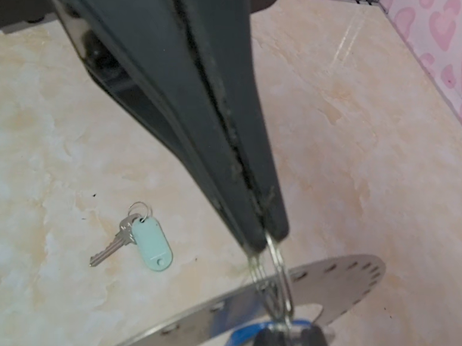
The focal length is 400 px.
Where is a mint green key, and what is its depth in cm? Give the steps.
Location: (146, 232)
Edges: (139, 217), (163, 269)
Size in pixels = sqrt((163 - 139)^2 + (269 - 217)^2) = 57 px
True size ≈ 4.7 cm
Depth = focal length * true size / size in pixels = 400 * 4.7 / 57 = 33.0 cm
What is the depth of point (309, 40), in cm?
62.6
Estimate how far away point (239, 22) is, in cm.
8.4
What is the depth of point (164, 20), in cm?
7.8
